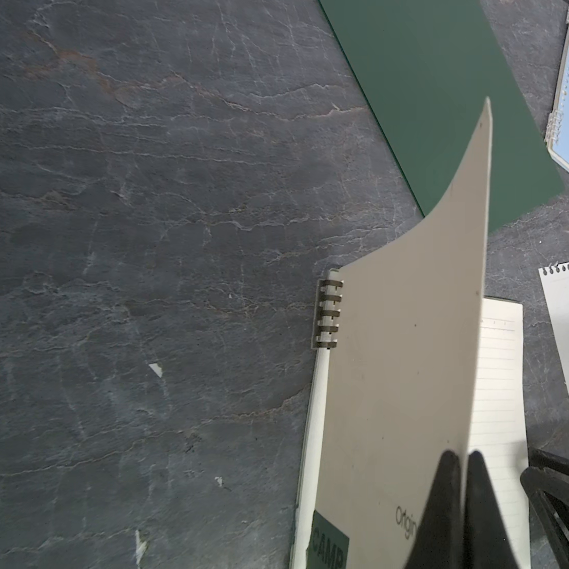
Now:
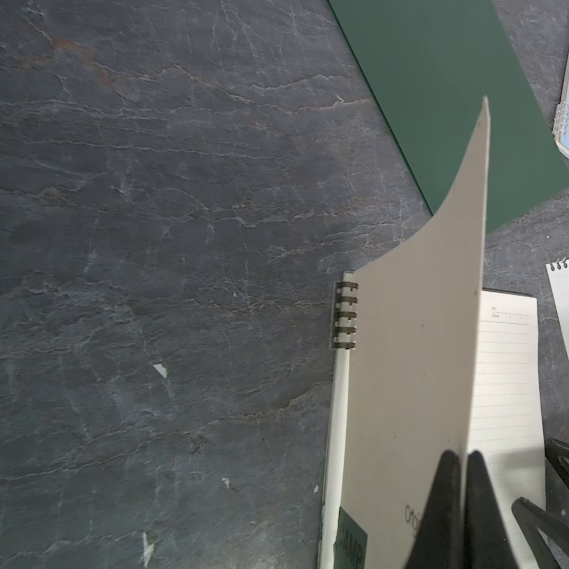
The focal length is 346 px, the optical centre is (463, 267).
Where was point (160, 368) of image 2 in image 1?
[156, 367]
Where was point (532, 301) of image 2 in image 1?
[518, 307]
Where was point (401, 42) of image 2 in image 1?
[396, 52]
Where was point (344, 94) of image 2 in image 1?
[340, 103]
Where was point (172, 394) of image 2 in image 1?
[167, 393]
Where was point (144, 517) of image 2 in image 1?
[137, 515]
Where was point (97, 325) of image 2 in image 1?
[94, 324]
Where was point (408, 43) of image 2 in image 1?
[403, 54]
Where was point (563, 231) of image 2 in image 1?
[555, 236]
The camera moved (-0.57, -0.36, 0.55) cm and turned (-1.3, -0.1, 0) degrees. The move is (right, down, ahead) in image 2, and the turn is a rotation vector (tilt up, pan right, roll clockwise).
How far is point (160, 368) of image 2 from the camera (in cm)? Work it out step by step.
In image 1: (156, 367)
Lens distortion: small, but non-square pixels can throw off triangulation
Estimated depth ≈ 19.2 cm
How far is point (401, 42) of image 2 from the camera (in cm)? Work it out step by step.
In image 1: (396, 52)
Lens distortion: small, but non-square pixels can throw off triangulation
Estimated depth ≈ 31.2 cm
